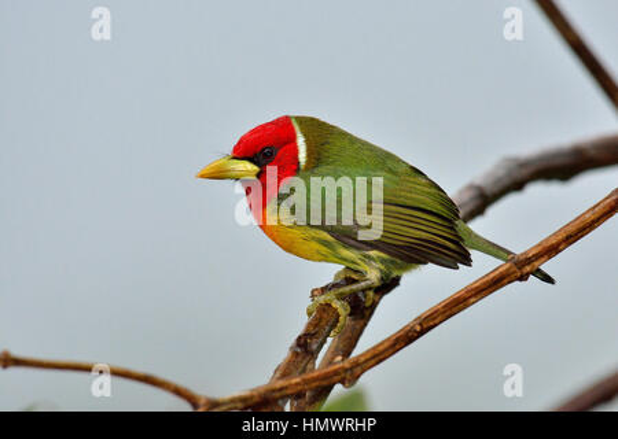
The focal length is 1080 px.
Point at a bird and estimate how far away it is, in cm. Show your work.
Location: (337, 242)
Edge pixels: (230, 154), (554, 283)
Apparent size = √((554 − 230)² + (283 − 154)²) = 349 px
Physical size ≈ 12.7 cm
Depth = focal length × physical size ÷ apparent size = 1080 × 12.7 ÷ 349 = 39.3 cm
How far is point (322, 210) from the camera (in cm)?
39.2
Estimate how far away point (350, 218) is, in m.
0.391
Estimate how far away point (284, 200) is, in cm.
39.2
